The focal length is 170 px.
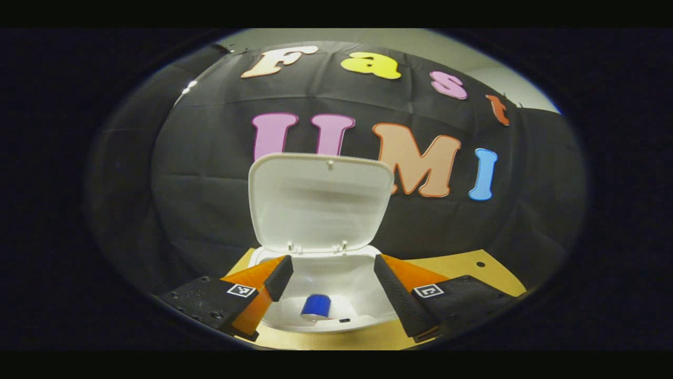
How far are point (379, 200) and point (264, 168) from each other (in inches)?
7.08

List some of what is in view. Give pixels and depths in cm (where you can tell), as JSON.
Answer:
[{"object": "upright lid", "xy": [320, 202], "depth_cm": 24.1}, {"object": "bin", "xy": [326, 310]}]

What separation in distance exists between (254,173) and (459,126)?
2.326 feet

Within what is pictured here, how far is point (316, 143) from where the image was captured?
49.7 cm

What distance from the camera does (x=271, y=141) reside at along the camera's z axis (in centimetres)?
48.8

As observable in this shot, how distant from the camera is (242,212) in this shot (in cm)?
52.6

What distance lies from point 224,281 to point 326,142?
1.608 ft

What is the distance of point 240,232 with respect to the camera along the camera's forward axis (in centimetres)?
53.7

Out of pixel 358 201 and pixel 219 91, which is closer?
pixel 358 201

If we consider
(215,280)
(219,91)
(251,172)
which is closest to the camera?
(215,280)

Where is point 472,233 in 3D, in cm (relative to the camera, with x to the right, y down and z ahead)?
(66.3, 23.3, 57.9)

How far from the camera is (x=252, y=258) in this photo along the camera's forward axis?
8.57 inches

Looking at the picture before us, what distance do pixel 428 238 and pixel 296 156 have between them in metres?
0.654

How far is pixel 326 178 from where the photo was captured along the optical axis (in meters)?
0.228

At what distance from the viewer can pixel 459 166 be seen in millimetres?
512

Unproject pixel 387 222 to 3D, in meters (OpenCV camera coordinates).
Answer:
(0.186, 0.131, 0.577)

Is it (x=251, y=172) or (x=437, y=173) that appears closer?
(x=251, y=172)

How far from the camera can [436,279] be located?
8.1 centimetres
